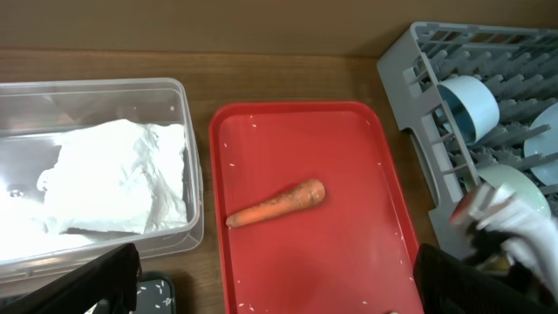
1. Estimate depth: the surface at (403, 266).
roughly 43.0 cm
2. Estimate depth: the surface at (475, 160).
roughly 52.7 cm
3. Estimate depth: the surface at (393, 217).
roughly 45.7 cm
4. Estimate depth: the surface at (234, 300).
roughly 35.9 cm
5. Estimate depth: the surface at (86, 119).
roughly 36.9 cm
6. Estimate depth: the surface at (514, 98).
roughly 58.7 cm
